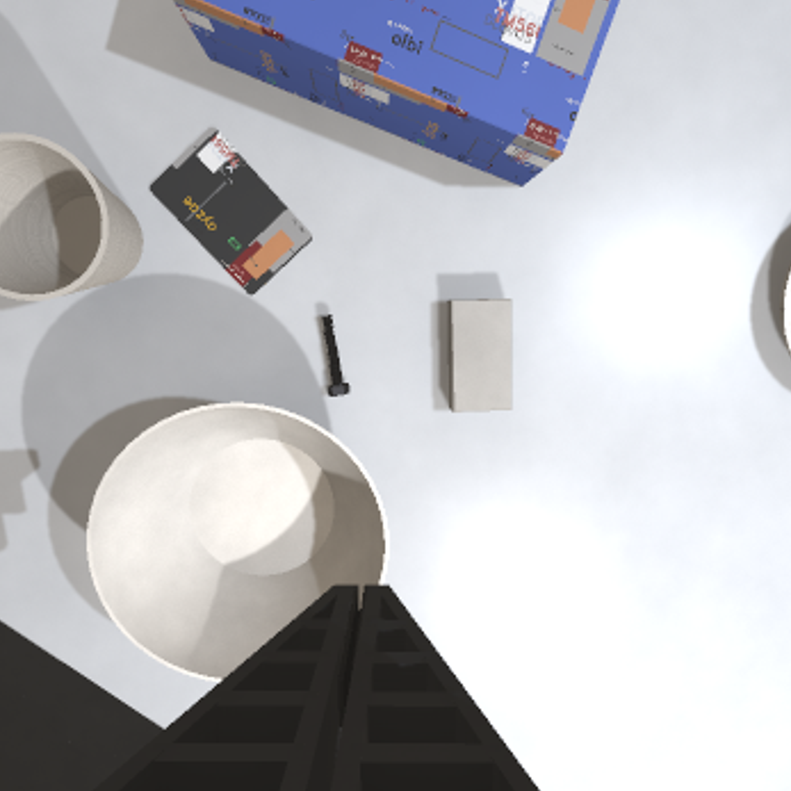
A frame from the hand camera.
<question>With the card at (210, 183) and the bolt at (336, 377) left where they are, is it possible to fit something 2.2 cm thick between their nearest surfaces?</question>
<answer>Yes.</answer>
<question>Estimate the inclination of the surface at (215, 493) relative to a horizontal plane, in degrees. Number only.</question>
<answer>0</answer>
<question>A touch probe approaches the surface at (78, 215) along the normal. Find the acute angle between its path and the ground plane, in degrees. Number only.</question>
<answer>89</answer>
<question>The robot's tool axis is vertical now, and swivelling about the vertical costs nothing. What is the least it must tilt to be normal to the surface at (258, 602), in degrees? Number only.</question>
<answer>61</answer>
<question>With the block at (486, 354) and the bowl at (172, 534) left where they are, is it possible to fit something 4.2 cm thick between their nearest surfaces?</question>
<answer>Yes.</answer>
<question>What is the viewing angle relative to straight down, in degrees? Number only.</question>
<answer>8</answer>
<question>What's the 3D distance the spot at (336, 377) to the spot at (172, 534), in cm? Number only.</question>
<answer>14.1</answer>
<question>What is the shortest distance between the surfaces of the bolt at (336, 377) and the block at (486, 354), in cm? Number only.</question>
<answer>6.4</answer>
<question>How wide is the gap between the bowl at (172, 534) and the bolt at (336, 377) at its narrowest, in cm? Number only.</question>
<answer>3.2</answer>
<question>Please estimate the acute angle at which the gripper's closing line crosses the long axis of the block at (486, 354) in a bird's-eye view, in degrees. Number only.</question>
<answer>88</answer>
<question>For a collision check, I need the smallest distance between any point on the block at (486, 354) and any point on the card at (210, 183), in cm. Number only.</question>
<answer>9.2</answer>
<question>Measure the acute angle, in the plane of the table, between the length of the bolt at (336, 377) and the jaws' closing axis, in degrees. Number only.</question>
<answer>81</answer>
